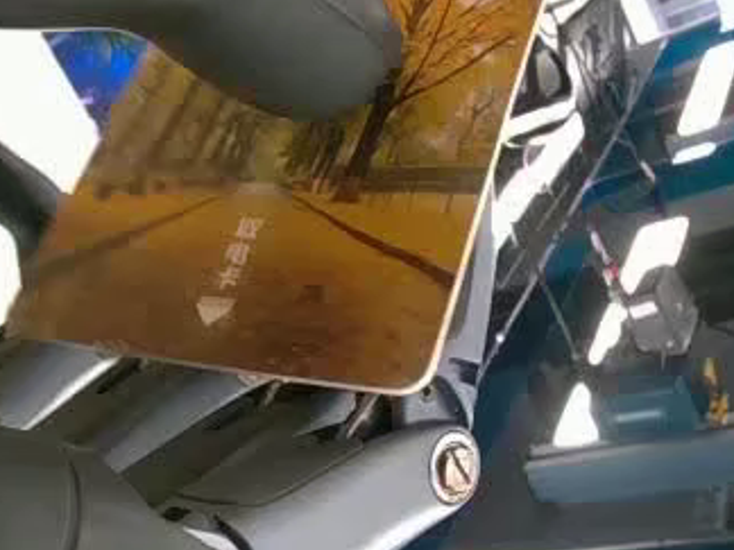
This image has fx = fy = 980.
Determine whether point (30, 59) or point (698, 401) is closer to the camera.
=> Point (698, 401)
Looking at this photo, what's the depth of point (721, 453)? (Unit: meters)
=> ~2.41m
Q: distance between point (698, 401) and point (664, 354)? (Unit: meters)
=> ~0.13m
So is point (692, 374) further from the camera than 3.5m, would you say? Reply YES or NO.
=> NO
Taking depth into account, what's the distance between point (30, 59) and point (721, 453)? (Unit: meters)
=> ~2.69m
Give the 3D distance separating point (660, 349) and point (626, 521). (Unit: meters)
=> ~0.49m
